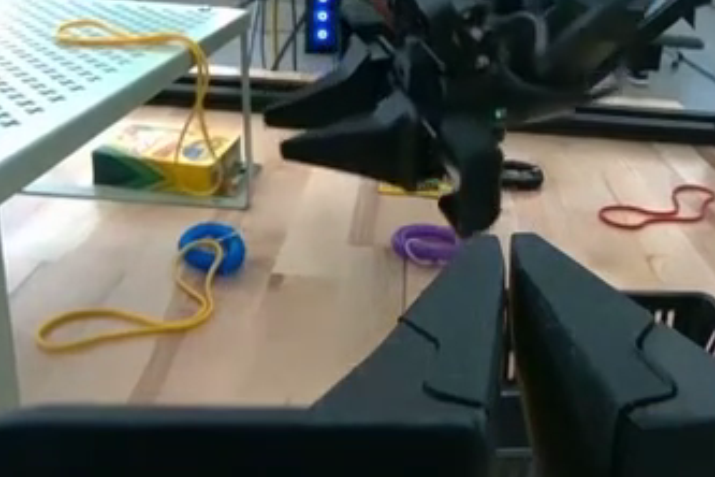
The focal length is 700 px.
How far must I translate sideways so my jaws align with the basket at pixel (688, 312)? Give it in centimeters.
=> 12.0 cm to the right.
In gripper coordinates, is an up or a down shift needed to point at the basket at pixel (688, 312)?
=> Down.
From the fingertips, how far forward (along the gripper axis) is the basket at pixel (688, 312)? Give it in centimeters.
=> Around 22.1 cm.
